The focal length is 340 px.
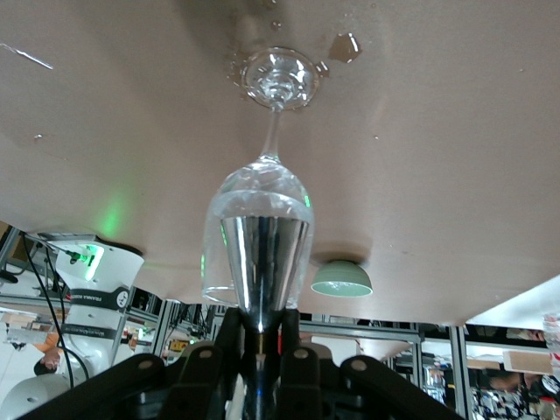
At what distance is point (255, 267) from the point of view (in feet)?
0.45

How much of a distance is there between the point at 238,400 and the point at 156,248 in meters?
0.72

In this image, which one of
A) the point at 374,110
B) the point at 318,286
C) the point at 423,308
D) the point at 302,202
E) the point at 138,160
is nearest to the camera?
the point at 302,202

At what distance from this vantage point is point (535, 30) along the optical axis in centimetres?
23.7

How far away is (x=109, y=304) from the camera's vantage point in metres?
0.76

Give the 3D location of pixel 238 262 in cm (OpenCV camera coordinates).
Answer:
(-1.8, 2.0, 14.1)

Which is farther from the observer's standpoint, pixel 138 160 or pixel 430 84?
pixel 138 160

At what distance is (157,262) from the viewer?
920mm

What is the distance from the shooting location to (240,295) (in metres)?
0.14

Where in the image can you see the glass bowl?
[259,195]

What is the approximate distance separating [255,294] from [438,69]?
24.6 cm

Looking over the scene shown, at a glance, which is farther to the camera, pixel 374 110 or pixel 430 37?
pixel 374 110

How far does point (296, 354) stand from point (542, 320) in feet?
4.37

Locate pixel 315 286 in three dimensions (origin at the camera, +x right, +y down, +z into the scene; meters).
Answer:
(0.073, 0.162, 0.757)

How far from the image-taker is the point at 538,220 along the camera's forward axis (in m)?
0.48

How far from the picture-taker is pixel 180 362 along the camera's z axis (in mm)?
120

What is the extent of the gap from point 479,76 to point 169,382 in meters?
0.31

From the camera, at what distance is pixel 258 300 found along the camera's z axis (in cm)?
13.8
